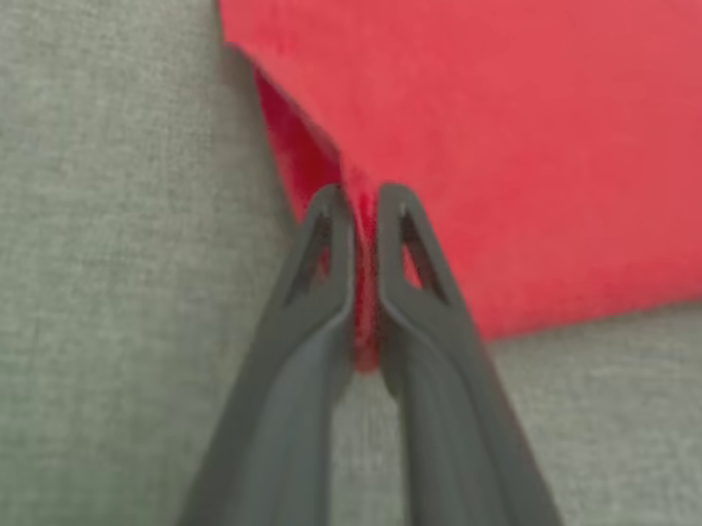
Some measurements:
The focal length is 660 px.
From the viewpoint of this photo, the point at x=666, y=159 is 17.4 cm away.
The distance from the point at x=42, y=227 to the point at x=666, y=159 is 15.2 cm.
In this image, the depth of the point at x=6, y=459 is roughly 10.3 cm.
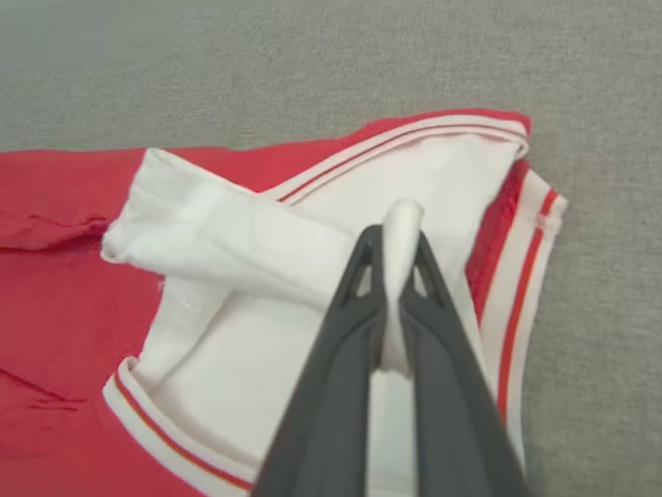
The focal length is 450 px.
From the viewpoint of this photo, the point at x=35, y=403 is 20.6 cm away.
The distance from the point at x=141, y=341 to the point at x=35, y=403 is 5.2 cm.
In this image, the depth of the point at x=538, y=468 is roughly 13.2 cm.
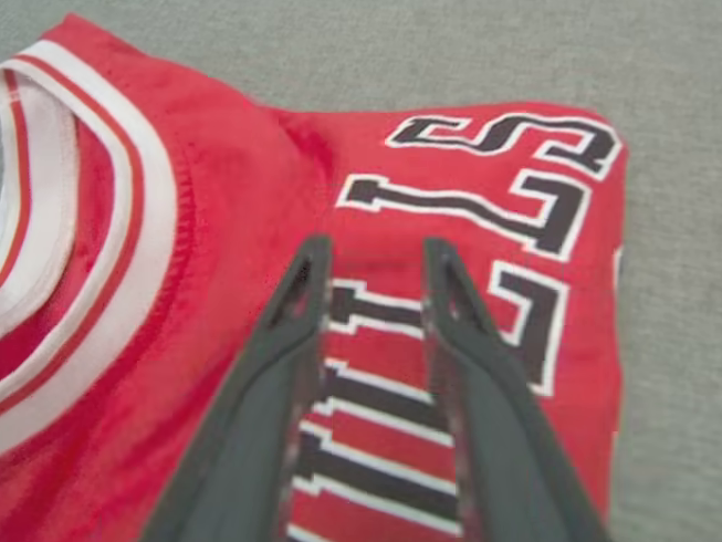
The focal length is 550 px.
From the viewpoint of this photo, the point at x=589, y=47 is 20.6 cm away.
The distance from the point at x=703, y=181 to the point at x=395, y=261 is 11.4 cm.
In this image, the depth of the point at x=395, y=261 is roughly 13.1 cm.
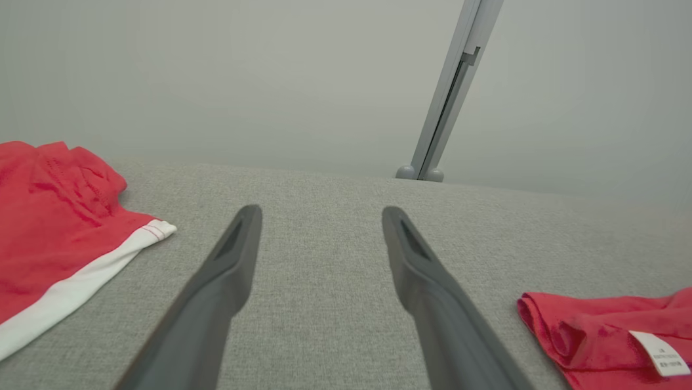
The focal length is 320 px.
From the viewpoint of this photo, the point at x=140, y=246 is 23.1 cm away.
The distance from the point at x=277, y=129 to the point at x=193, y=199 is 37.9 cm.
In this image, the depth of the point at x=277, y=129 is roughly 65.6 cm.
